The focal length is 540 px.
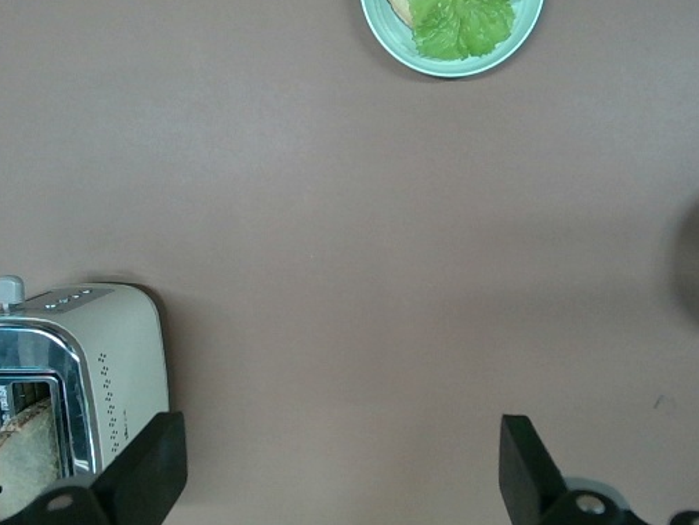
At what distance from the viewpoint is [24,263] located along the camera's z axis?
66.3 cm

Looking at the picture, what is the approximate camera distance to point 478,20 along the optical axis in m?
0.558

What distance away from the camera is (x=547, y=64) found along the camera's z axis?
1.911ft

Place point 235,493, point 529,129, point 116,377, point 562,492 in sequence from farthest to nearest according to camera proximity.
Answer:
point 235,493, point 529,129, point 116,377, point 562,492

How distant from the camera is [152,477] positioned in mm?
134

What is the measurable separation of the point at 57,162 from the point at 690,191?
74.0 cm

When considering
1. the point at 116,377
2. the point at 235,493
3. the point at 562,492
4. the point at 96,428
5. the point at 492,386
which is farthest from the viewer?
the point at 235,493

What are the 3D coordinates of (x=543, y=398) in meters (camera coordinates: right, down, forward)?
(0.238, 0.166, 0.647)

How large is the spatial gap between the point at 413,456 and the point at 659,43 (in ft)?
1.851

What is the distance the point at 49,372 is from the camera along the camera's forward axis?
501 millimetres

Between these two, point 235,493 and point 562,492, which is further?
point 235,493

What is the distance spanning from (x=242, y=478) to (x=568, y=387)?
1.387ft

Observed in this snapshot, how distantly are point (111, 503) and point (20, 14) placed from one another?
67.9 cm

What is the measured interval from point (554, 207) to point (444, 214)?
5.06 inches

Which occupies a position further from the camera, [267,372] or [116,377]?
[267,372]

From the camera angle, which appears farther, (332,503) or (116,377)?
(332,503)

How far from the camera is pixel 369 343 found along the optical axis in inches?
25.62

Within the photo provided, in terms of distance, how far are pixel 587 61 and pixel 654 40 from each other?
0.077m

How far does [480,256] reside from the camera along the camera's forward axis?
0.624 m

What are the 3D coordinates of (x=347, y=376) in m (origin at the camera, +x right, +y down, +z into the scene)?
(-0.002, 0.139, 0.660)

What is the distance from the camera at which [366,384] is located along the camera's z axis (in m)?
0.660

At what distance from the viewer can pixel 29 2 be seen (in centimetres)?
61.1

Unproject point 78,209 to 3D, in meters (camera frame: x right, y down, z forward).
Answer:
(-0.322, -0.064, 0.648)
